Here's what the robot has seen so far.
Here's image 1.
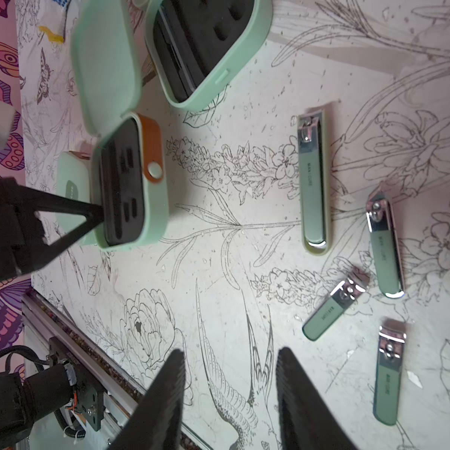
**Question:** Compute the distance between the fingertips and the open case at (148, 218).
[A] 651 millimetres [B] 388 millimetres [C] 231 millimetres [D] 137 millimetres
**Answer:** D

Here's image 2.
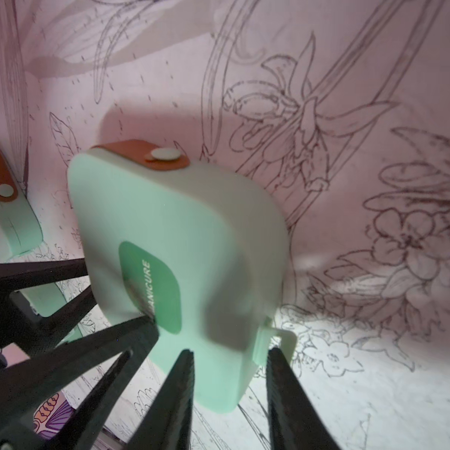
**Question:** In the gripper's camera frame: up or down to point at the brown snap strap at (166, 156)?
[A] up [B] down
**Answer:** A

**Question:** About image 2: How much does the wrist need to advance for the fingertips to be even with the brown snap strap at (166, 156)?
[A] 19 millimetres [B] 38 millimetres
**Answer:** B

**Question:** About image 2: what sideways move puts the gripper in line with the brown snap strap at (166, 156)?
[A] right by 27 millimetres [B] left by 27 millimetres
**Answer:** B

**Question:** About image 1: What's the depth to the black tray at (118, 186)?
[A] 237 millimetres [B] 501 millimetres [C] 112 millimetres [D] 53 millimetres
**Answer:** A

